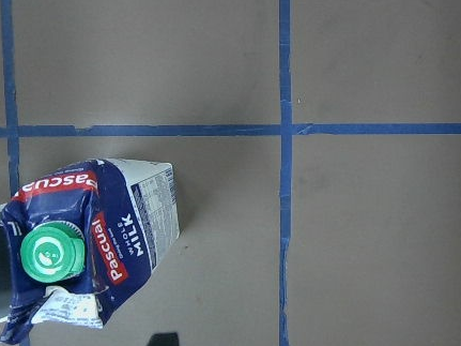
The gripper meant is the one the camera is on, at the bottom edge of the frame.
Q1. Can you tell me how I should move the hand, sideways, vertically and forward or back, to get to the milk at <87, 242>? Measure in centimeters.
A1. Left: 12.5 centimetres / up: 0.3 centimetres / forward: 11.4 centimetres

